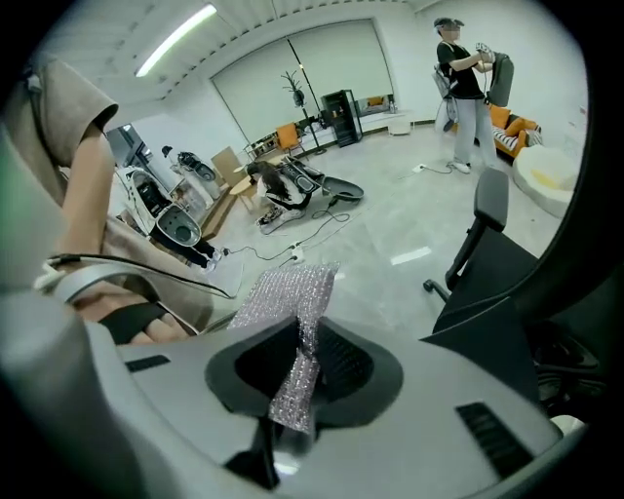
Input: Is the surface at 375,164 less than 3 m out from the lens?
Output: Yes
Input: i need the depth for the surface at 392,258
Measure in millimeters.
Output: Approximately 919 mm
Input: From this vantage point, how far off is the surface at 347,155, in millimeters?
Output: Approximately 2204 mm
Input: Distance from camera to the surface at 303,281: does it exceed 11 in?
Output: No
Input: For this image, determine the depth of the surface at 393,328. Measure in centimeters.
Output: Approximately 66 cm
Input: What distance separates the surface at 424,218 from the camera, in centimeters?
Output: Approximately 100 cm
